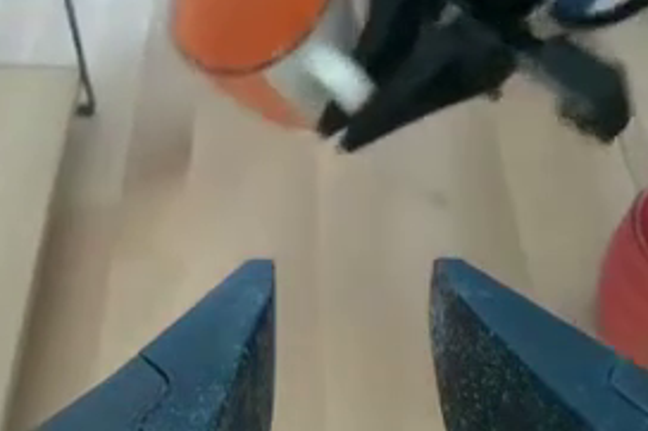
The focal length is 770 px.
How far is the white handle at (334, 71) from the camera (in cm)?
37.5
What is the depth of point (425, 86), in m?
0.36
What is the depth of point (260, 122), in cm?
60.4
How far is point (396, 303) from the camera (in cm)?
50.5
